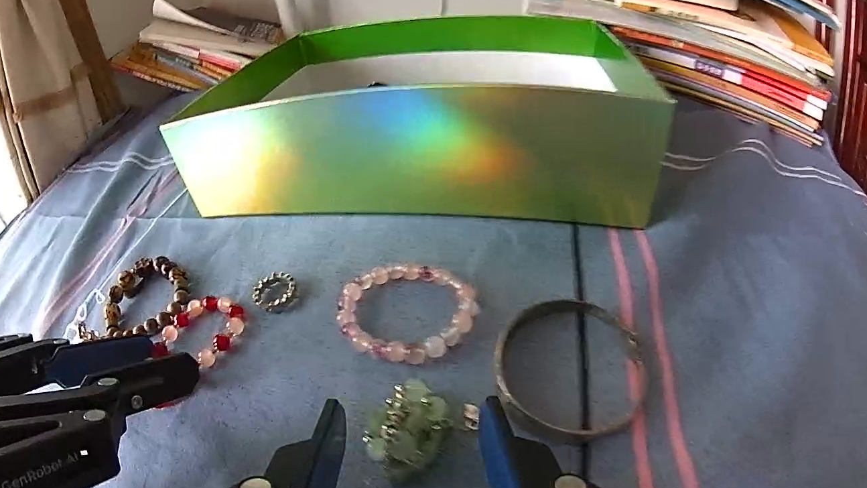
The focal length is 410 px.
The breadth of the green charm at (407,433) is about 24 millimetres.
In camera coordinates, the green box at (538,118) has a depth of 159 millimetres.
